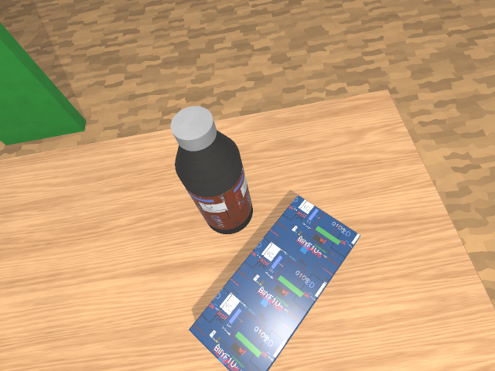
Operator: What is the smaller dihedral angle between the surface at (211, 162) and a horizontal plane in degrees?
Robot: Approximately 65 degrees
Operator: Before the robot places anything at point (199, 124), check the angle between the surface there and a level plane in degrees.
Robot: Approximately 0 degrees
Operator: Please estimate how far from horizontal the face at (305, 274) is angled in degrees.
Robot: Approximately 0 degrees
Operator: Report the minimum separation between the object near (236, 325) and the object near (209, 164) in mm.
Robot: Approximately 31 millimetres
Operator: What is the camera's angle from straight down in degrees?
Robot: Approximately 29 degrees
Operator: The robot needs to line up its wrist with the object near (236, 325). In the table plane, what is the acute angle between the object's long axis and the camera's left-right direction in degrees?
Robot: Approximately 50 degrees
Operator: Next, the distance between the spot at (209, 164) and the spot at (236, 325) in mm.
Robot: Approximately 139 millimetres
